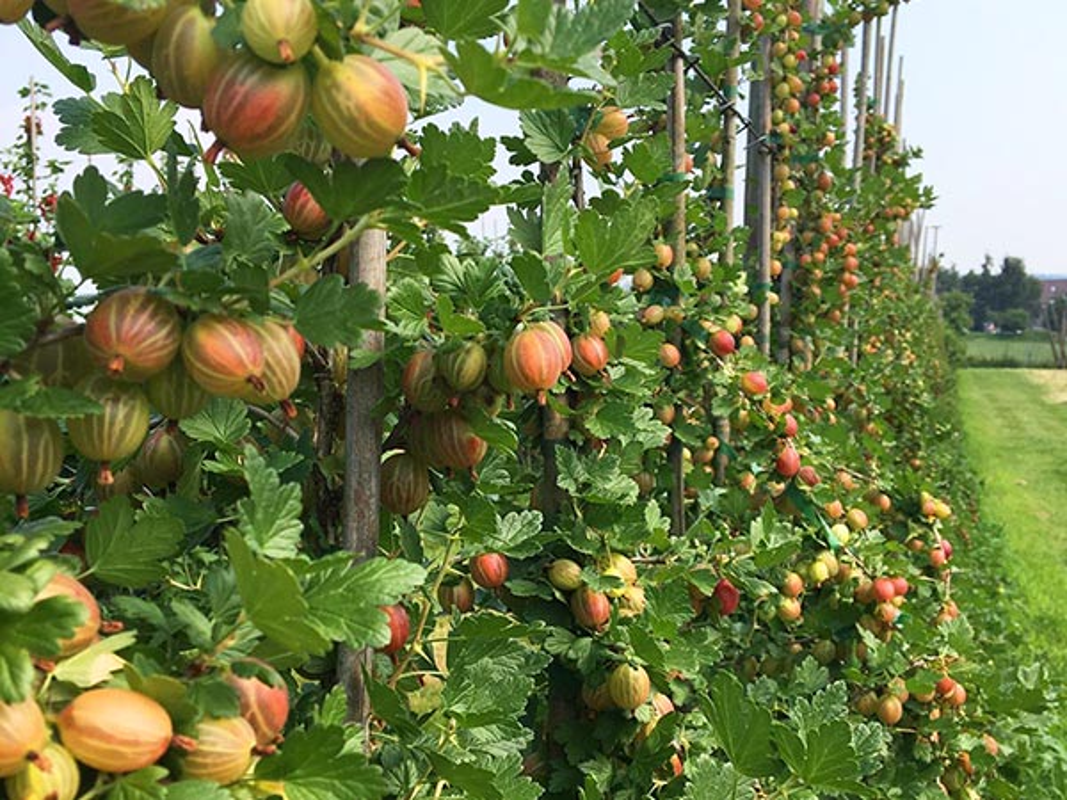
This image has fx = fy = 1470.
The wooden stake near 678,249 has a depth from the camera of 1.92 m.
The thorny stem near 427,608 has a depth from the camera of 1.23 m.
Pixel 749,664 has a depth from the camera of 2.06 m.
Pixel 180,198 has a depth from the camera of 1.04 m.
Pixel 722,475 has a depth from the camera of 2.11 m.
